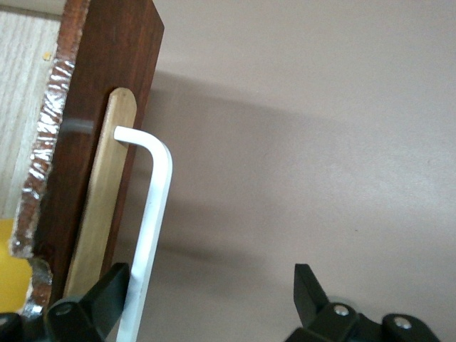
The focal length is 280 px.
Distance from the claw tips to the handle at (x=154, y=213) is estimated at 2 inches.
